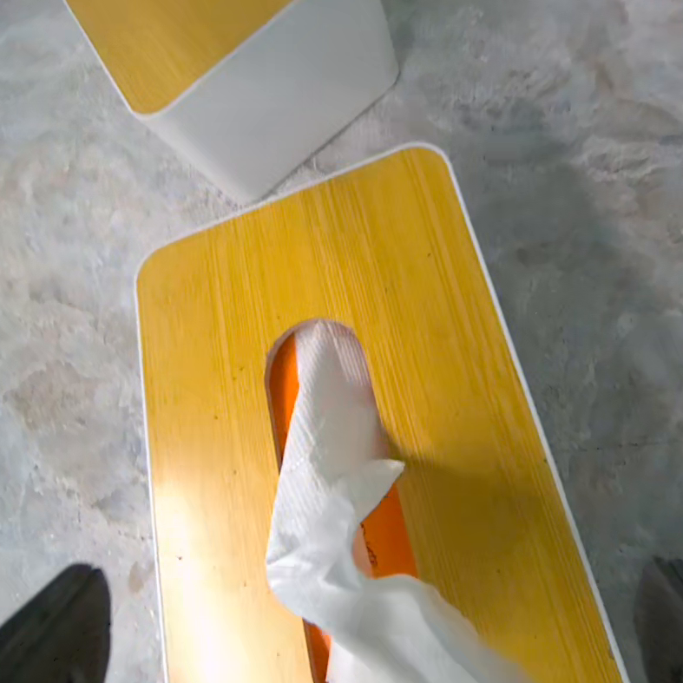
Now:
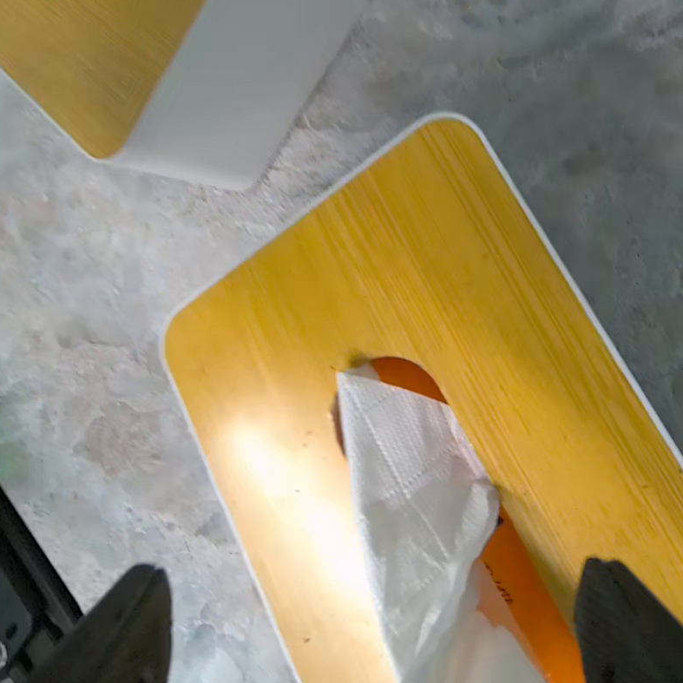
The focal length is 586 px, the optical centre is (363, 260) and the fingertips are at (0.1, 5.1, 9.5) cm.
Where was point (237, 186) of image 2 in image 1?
[239, 198]
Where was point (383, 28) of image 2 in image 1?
[397, 110]
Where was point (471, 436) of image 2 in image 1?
[383, 403]
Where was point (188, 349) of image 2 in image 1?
[160, 278]
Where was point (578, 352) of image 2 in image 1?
[487, 354]
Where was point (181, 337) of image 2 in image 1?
[157, 268]
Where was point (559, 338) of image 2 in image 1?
[473, 338]
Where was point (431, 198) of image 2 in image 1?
[398, 201]
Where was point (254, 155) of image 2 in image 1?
[262, 176]
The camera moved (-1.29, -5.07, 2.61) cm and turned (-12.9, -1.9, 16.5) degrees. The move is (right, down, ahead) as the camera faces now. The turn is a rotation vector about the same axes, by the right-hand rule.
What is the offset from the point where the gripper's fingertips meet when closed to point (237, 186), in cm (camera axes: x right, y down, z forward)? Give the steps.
In image 1: (239, 198)
Lens distortion: small
Without the rotation = (239, 198) rotated by (12.9, 1.9, -16.5) degrees = (222, 99)
Disparity in y = 99 − 186 = -87 px
Pixels from centre = 99 − 260 = -161 px
Depth = (focal length × move down − pixels from centre × move ahead) ÷ disparity = (586 × (-5.07) − (-161) × 2.61) ÷ (-87) = (-2971.02 − (-420.21)) ÷ (-87) = -2550.81 ÷ (-87) = 29.3 cm
Right of the camera ≈ -6.3 cm
Down from the camera ≈ -3.5 cm
Offset = (right, down, depth) − fingertips = (-6.3, -3.5, 29.3) − (0.1, 5.1, 9.5) = (-6.4, -8.6, 19.8) cm
Between the fingers? no
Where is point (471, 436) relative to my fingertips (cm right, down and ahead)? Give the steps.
In image 1: (383, 403)
Lens distortion: small
Without the rotation = (383, 403) rotated by (12.9, 1.9, -16.5) degrees = (422, 256)
Disparity in y = 256 − 436 = -180 px
Pixels from centre = 256 − 260 = -4 px
Depth = (focal length × move down − pixels from centre × move ahead) ÷ disparity = (586 × (-5.07) − (-4) × 2.61) ÷ (-180) = (-2971.02 − (-10.44)) ÷ (-180) = -2960.58 ÷ (-180) = 16.4 cm
Right of the camera ≈ 3.0 cm
Down from the camera ≈ 4.6 cm
Offset = (right, down, depth) − fingertips = (3.0, 4.6, 16.4) − (0.1, 5.1, 9.5) = (2.9, -0.5, 6.9) cm
Between the fingers? no
